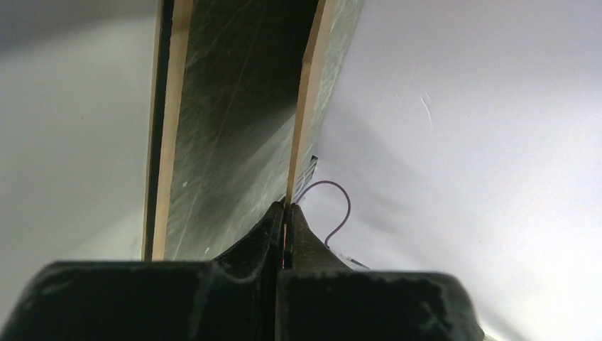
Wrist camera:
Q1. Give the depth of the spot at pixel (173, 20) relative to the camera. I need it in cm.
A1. I'd estimate 17.9 cm.

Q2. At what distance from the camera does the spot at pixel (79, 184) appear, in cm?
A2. Maybe 18.8 cm.

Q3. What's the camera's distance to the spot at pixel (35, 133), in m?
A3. It's 0.151 m away.

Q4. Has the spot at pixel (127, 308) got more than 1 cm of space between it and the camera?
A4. yes

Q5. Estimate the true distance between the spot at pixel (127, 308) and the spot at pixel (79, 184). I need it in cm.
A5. approx 19.7 cm

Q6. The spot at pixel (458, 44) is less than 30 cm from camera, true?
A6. no

